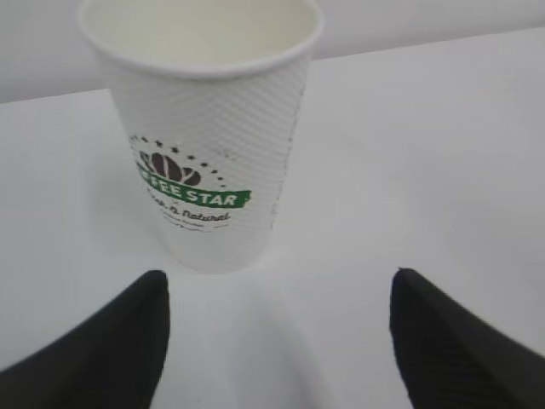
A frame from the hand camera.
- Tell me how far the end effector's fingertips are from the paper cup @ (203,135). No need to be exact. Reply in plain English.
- From the fingertips, the distance to the paper cup @ (203,135) comes to 2 inches.
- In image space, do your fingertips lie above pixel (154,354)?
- Yes.
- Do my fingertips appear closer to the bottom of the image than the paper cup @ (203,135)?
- Yes.
